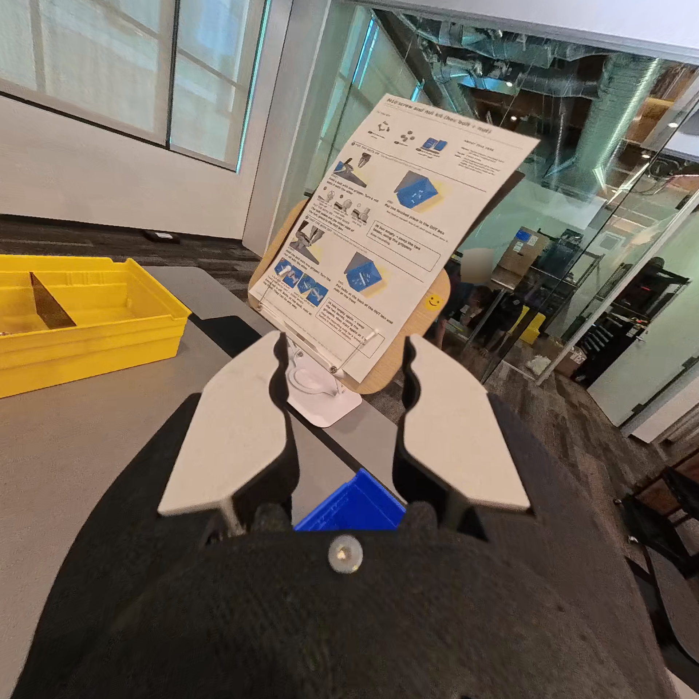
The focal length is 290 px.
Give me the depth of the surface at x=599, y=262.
That's 368.5 centimeters.
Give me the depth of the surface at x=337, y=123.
That's 385.8 centimeters.
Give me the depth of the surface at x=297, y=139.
That's 315.8 centimeters.
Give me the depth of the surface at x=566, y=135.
That's 432.9 centimeters.
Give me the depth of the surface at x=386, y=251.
That's 46.3 centimeters.
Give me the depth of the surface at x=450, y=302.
That's 407.4 centimeters.
